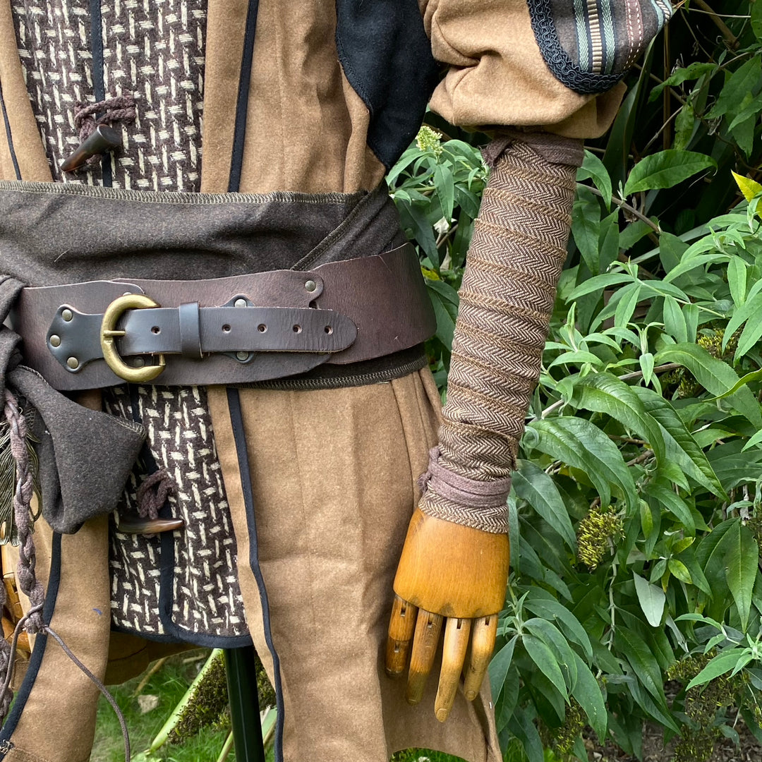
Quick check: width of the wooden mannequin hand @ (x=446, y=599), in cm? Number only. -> 9.2
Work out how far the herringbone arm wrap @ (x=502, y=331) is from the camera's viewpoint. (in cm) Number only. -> 104.1
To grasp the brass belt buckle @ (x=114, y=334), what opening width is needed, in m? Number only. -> 0.054
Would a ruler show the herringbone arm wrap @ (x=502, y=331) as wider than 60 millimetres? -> Yes.
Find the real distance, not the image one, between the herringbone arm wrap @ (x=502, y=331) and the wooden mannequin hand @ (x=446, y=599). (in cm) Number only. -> 24.1
